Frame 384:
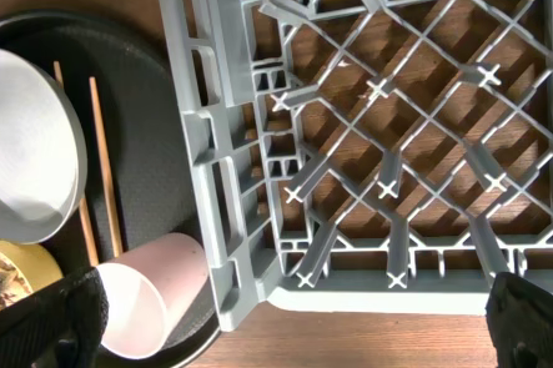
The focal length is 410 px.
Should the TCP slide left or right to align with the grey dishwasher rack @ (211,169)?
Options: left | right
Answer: left
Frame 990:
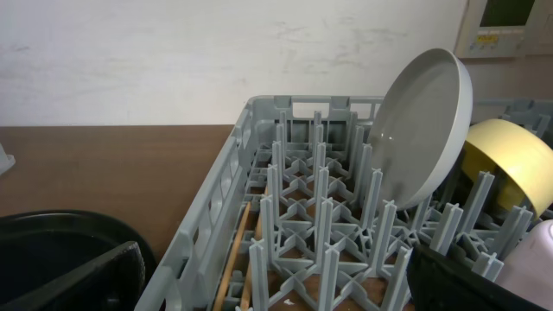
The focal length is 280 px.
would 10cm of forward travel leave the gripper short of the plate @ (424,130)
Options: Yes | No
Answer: Yes
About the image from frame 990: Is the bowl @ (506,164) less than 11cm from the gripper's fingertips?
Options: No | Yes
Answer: No
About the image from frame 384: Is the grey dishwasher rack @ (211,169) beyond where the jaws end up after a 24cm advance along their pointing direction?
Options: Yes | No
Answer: No
